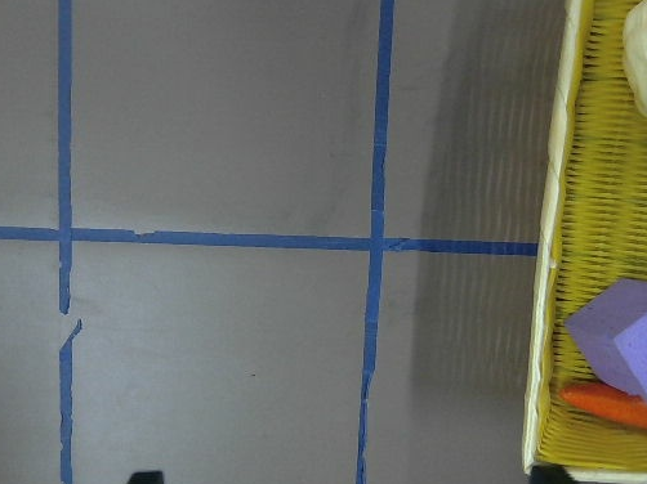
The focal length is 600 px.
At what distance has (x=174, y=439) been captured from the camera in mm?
479

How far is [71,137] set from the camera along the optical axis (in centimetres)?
45.6

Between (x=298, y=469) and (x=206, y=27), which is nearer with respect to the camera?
(x=206, y=27)

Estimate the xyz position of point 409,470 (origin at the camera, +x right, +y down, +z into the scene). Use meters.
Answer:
(0.070, 0.187, 0.485)

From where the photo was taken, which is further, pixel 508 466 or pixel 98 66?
pixel 508 466

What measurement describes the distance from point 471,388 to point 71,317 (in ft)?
1.06

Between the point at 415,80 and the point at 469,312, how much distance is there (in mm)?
184

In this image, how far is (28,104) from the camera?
0.45 m

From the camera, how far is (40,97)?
1.483 ft

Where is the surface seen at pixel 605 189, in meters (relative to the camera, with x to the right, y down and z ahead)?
(0.214, -0.039, 0.466)

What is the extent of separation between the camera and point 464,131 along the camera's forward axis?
1.524ft

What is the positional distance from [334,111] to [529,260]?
19.0 cm

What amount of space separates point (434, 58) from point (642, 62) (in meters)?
0.14

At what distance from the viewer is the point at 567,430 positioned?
1.475ft

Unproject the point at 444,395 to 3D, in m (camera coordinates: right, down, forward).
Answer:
(0.097, 0.124, 0.481)

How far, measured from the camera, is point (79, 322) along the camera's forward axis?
46.9 centimetres

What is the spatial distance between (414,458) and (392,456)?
18 mm

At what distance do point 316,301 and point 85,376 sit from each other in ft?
0.64

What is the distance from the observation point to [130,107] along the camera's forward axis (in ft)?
1.49

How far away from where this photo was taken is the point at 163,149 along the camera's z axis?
459 millimetres
